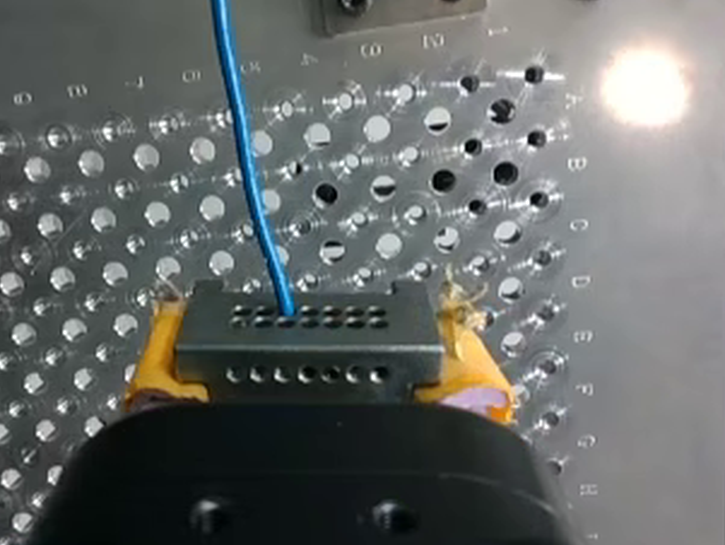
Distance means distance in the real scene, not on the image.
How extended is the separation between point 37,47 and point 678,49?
8.18 inches

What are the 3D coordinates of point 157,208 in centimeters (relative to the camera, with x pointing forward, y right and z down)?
(25.2, -7.3, -2.3)

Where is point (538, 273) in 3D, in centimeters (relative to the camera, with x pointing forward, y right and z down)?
(25.4, 6.0, 0.0)

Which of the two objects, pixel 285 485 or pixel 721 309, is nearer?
pixel 285 485

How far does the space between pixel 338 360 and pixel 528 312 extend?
0.153 meters

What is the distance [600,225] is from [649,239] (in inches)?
0.65

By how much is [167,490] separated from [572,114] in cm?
20.3

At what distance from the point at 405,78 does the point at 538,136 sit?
0.048m

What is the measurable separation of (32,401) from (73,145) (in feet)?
0.334

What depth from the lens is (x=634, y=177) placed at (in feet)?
0.804

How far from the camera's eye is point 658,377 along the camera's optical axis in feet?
0.861

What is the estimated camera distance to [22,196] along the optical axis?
0.829 feet

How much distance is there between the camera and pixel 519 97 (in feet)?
0.786

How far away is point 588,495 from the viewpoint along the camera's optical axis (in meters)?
0.275

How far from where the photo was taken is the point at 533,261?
253 millimetres

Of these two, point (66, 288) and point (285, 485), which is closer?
point (285, 485)

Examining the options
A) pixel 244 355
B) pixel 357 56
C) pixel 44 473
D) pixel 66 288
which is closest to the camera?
pixel 244 355

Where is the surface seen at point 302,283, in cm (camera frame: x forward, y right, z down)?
(25.8, -2.2, 0.4)

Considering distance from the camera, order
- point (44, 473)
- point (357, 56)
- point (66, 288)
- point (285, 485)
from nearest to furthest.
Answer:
point (285, 485)
point (357, 56)
point (66, 288)
point (44, 473)

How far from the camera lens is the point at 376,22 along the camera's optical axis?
0.231 meters

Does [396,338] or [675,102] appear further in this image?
[675,102]

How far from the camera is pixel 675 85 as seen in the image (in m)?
0.238

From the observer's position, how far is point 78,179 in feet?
0.820
